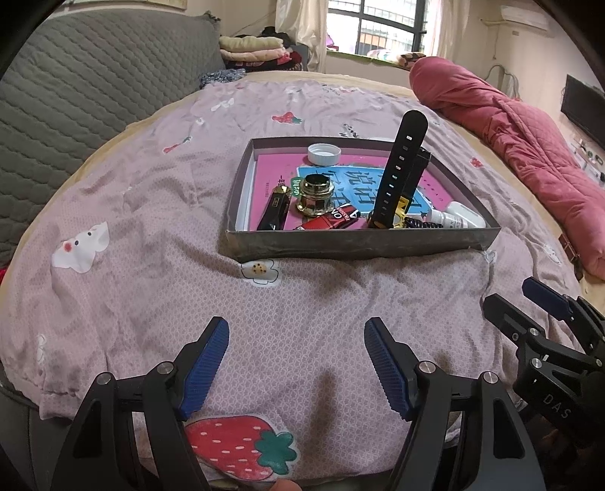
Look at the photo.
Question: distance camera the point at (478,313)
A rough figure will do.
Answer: 0.18 m

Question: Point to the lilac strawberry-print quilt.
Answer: (151,212)

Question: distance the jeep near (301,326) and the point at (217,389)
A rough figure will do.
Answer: I can't find the jeep in this picture.

